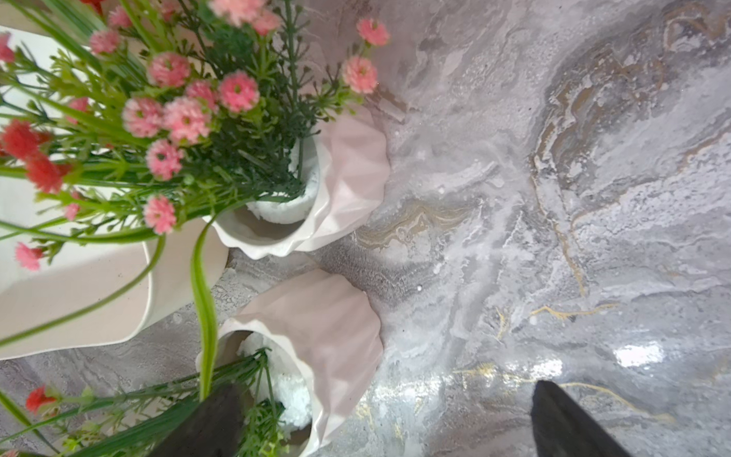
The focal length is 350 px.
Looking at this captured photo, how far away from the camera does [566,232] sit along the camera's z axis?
0.194 metres

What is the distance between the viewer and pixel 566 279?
0.198 metres

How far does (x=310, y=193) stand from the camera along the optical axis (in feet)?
0.607

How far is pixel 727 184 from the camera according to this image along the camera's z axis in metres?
0.162

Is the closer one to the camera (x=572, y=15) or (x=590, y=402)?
(x=572, y=15)

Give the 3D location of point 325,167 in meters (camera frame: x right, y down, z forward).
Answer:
(-0.018, -0.026, 0.157)

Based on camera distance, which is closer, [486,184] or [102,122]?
[102,122]

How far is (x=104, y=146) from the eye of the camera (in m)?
0.101

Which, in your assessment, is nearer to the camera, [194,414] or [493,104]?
[194,414]

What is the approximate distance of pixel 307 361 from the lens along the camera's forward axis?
0.603 ft

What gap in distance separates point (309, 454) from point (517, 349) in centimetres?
13.1

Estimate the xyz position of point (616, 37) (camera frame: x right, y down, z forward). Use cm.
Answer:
(13.0, -9.2, 16.8)

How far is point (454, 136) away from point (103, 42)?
0.169 meters

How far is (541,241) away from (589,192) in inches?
1.40

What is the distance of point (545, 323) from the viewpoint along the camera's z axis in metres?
0.207

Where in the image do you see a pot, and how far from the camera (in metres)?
[313, 346], 0.192 metres

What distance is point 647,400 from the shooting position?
19.3 cm

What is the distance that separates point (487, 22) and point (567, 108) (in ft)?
0.212
